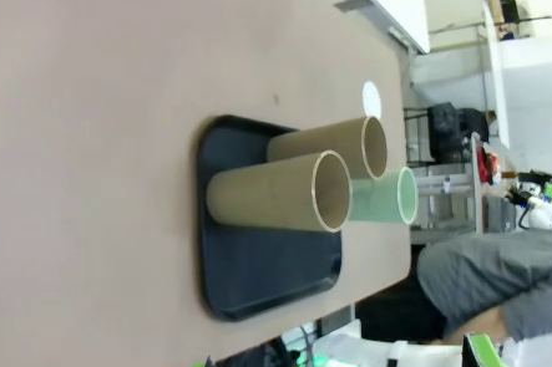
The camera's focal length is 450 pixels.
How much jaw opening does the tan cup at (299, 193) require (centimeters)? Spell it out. Seven centimetres.
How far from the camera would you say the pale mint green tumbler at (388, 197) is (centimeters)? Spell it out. Sixty-five centimetres.
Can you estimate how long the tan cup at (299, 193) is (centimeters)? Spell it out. Seventeen centimetres.
